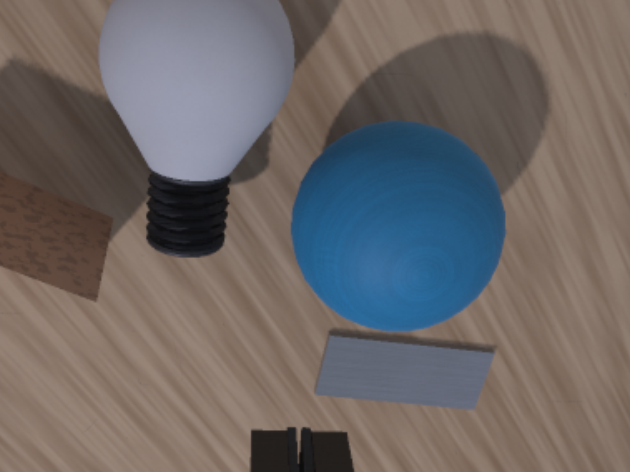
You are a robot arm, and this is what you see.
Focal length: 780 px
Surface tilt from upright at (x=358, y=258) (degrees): 55
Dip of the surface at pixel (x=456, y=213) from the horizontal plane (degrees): 36
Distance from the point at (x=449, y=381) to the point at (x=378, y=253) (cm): 11.9
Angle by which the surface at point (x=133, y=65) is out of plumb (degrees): 52
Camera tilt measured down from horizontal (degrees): 63
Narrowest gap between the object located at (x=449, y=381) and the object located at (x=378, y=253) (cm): 3.5
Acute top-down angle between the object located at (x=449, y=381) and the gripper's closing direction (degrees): 8
